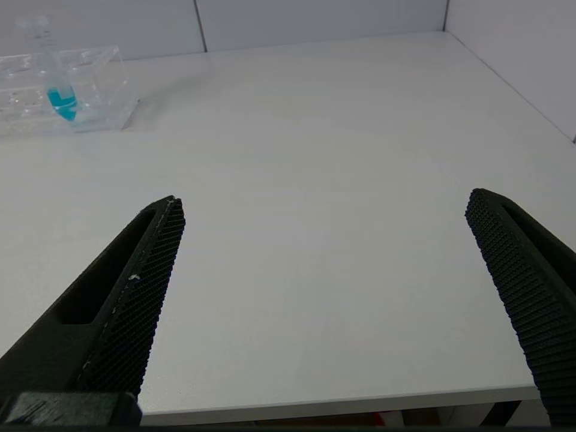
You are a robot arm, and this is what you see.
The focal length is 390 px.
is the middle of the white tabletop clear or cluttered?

clear

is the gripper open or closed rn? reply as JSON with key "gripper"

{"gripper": "open"}

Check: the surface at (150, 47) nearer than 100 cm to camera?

yes

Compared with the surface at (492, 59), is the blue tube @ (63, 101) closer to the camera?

yes

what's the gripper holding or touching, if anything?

nothing

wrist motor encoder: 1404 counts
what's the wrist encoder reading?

The wrist motor encoder reads 1404 counts.

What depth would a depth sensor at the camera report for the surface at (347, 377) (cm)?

roughly 23.8 cm

